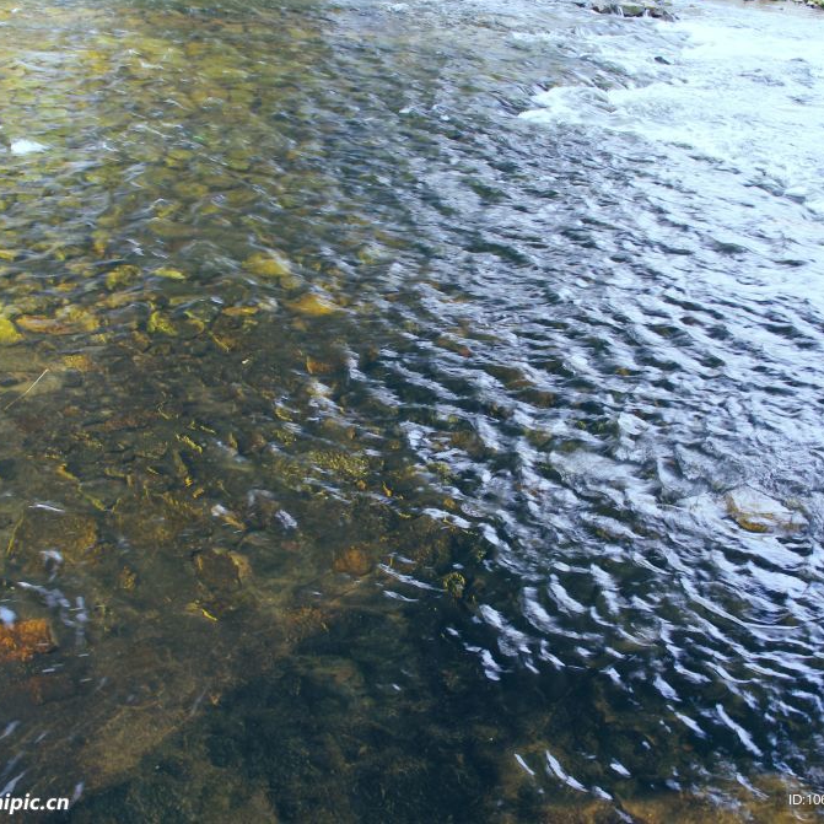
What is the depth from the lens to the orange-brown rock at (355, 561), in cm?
367.6
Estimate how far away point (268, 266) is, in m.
5.92
